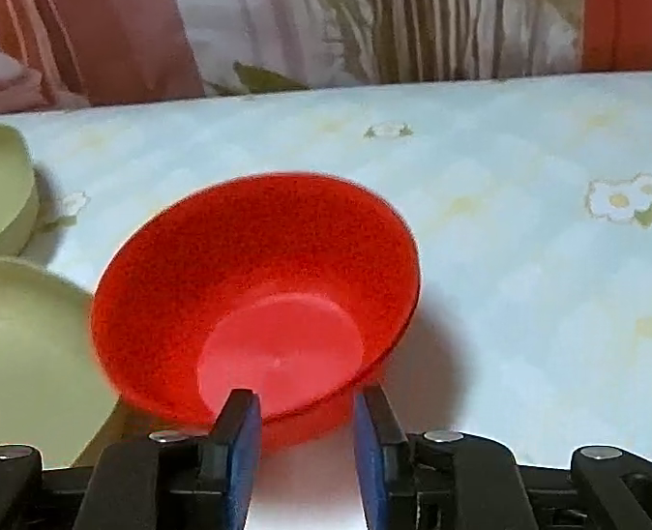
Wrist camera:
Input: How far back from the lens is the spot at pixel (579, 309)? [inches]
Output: Approx. 11.2 inches.
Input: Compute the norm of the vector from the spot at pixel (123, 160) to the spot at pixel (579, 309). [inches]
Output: Approx. 11.0 inches.
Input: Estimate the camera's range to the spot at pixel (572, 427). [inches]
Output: Approx. 9.7 inches.
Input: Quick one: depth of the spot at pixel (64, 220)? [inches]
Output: Approx. 15.2 inches.
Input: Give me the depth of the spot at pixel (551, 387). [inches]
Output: Approx. 10.2 inches.
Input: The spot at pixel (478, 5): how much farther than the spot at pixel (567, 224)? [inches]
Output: Approx. 5.0 inches.
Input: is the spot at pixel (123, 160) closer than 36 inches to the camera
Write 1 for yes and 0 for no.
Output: 1
